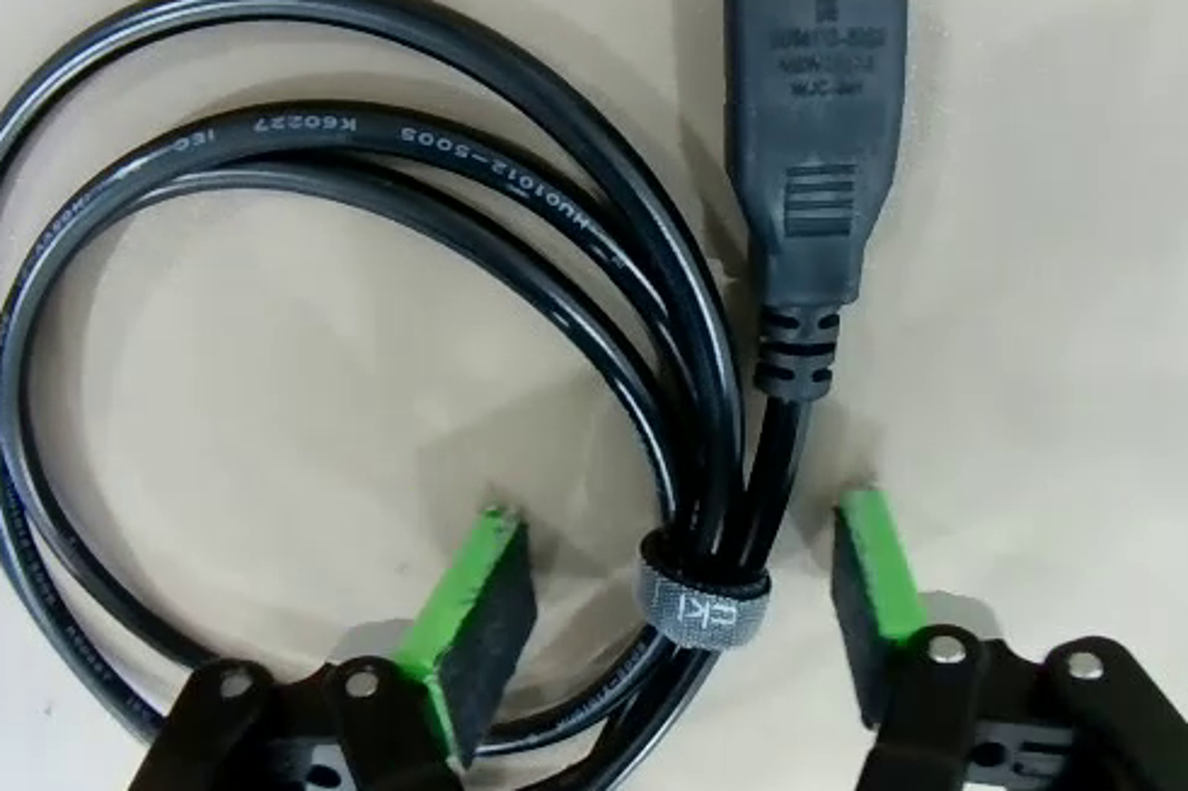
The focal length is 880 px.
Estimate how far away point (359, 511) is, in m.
0.143
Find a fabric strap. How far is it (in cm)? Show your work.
Location: (702, 601)
Endpoints: (640, 578), (760, 623)
Span in the image = sqrt((760 - 640)^2 + (623 - 578)^2) = 128 px
Physical span: about 2.1 cm
Depth = focal length * physical span / span in the image = 880 * 2.1 / 128 = 14.4 cm
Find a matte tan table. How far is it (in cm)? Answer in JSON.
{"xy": [1169, 201], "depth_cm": 13.4}
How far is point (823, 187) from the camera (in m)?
0.111
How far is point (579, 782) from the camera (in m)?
0.149
